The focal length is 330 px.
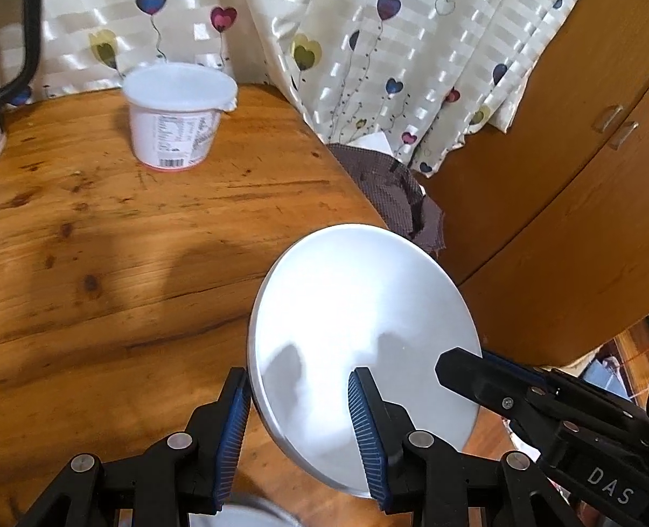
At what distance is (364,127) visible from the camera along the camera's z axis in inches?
33.37

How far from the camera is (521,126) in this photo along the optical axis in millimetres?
734

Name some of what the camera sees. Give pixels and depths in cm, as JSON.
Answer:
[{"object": "wooden worktop", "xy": [56, 265], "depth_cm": 20.7}, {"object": "white plate", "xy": [362, 342], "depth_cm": 16.4}, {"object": "tub", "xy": [174, 115], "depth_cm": 25.7}]

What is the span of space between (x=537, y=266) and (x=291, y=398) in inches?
35.77

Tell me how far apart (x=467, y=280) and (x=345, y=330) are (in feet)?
3.109

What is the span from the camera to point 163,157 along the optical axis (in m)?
0.296

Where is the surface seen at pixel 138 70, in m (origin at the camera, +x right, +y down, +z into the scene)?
(-0.187, -0.210, 0.264)

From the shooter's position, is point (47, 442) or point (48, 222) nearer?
point (47, 442)

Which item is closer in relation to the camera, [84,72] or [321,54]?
[84,72]

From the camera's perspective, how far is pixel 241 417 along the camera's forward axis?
9.6 cm

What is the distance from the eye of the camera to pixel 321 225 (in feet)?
1.157

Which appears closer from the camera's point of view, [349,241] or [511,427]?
[511,427]

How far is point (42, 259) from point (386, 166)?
2.257 ft

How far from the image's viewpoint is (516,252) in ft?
2.751

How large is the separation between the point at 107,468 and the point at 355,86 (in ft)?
2.673

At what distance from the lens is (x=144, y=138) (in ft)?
0.910

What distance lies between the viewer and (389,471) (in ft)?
0.226

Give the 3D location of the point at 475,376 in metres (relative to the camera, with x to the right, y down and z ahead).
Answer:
(0.067, 0.047, 0.127)
